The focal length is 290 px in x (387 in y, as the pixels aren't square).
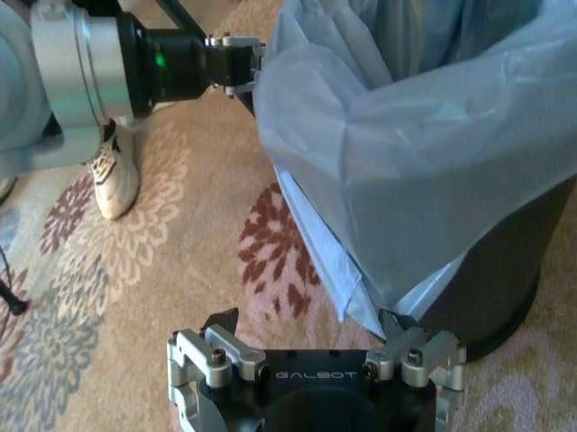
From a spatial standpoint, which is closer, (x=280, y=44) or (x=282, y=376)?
(x=282, y=376)

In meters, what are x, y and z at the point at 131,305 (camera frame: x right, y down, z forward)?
(-0.313, 0.123, 0.570)

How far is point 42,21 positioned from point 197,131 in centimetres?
53.3

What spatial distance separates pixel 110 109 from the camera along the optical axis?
23.7 centimetres

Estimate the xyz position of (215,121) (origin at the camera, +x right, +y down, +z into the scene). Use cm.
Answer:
(-18.8, -18.6, 72.1)

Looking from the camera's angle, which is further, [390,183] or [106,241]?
[106,241]

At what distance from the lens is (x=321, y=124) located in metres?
0.156

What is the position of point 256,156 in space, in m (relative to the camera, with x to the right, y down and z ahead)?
(-0.071, -0.101, 0.598)

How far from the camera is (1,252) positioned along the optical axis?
3.048ft

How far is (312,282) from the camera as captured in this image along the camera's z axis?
42.1 centimetres

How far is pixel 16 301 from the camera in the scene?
2.435 ft

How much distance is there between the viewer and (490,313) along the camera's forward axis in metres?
0.262

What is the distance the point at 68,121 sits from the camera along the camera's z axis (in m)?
0.227

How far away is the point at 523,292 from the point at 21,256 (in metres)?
1.206

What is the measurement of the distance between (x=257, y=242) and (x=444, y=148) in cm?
39.4

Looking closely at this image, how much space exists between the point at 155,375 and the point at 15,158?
0.333 meters

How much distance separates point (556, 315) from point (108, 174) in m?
0.831

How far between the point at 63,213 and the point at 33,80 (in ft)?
2.725

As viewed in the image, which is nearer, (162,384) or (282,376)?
(282,376)

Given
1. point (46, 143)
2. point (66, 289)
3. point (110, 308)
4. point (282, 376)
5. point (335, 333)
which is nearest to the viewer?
point (282, 376)

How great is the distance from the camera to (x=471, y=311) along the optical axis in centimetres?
25.4

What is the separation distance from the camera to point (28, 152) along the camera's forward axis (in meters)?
0.229

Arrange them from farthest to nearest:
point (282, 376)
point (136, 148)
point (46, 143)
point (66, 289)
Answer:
point (136, 148)
point (66, 289)
point (46, 143)
point (282, 376)
